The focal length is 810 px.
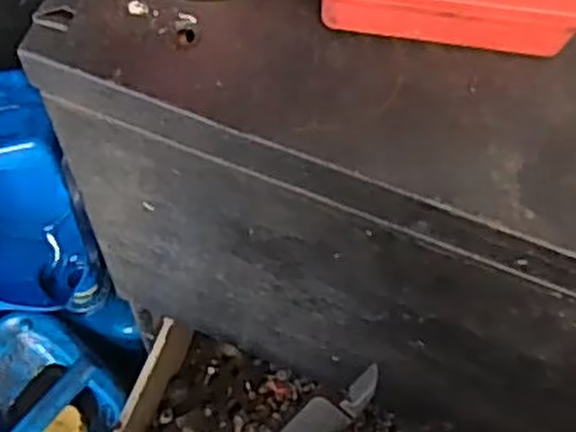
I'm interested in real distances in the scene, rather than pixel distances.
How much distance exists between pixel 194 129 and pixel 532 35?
154 mm

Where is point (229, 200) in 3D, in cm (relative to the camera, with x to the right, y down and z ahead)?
(-3.0, -0.8, 41.4)

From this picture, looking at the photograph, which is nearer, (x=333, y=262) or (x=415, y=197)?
(x=415, y=197)

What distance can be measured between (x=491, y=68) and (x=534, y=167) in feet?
0.167

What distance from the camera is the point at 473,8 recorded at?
0.337m

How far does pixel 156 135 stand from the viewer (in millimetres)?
376

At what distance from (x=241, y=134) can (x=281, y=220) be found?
0.076m

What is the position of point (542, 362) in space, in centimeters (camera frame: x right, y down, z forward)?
(13.1, 7.5, 44.3)

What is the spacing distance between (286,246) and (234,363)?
498 millimetres

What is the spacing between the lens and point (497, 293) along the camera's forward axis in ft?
1.277

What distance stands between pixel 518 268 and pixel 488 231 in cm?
3.1

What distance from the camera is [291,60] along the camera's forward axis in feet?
1.195

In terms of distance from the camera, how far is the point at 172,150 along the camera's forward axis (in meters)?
0.387

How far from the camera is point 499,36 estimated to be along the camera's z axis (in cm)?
35.5

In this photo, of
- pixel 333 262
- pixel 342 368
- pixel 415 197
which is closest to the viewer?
pixel 415 197

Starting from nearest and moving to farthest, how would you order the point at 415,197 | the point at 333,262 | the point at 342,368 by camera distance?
the point at 415,197
the point at 333,262
the point at 342,368

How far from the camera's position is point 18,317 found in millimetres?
1045

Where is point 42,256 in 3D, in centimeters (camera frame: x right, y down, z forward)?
(-32.6, 5.4, 105.8)

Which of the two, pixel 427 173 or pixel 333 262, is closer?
pixel 427 173

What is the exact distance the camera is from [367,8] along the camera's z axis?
1.133ft

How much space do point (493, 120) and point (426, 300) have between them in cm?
11.3

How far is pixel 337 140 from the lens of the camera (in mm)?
346

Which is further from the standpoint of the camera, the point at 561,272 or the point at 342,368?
the point at 342,368
